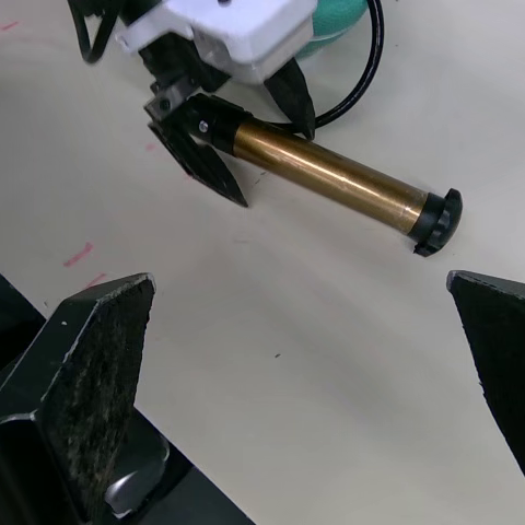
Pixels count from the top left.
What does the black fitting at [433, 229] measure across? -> Around 2.3 cm across.
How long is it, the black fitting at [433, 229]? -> 4.5 cm end to end.
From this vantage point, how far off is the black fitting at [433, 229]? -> Looks like 25.5 cm.
